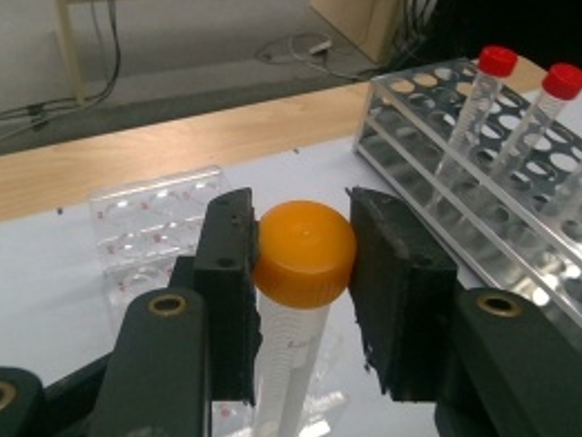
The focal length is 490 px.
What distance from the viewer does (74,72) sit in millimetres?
1505

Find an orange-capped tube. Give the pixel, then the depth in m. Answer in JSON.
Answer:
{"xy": [295, 324], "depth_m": 0.105}

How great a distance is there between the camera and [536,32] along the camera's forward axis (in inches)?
49.73

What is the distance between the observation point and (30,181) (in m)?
0.384

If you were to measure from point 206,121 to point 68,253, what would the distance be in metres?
0.208

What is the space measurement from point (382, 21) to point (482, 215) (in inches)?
65.65

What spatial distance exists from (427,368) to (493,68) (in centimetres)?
26.8

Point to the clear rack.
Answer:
(152, 228)

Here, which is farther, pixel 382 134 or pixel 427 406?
pixel 382 134

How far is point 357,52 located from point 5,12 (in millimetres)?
1487

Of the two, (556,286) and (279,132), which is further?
(279,132)

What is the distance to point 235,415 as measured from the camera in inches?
7.71

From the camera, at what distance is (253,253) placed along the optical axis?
9.3cm

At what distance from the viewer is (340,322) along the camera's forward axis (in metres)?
0.312

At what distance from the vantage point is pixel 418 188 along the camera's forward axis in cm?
38.3

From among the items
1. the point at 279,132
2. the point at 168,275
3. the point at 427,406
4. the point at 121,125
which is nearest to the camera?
the point at 168,275

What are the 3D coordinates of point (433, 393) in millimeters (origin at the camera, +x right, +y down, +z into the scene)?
(24, 29, 82)

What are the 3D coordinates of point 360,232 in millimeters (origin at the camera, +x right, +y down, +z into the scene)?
(14, 3, 102)

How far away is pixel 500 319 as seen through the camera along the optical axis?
0.070 m
